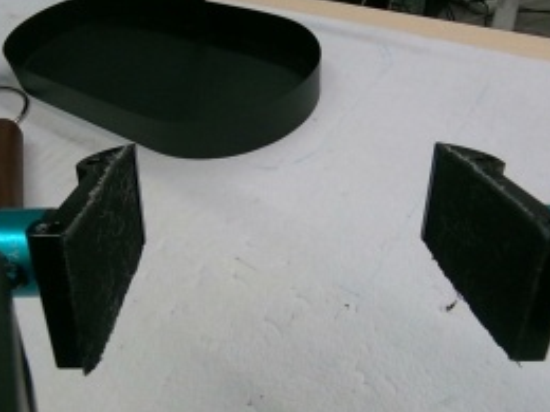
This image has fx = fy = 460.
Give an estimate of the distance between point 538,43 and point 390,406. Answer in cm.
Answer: My estimate is 34.2 cm.
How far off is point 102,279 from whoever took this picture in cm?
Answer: Somewhere near 8.6 cm.
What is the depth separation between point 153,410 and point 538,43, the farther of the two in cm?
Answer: Roughly 19.9 cm.
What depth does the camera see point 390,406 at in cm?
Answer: That's 18.6 cm.
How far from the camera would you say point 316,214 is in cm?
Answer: Close to 25.9 cm.
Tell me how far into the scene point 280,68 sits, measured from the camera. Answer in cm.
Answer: Close to 36.9 cm.
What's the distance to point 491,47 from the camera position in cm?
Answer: It's about 38.5 cm away.
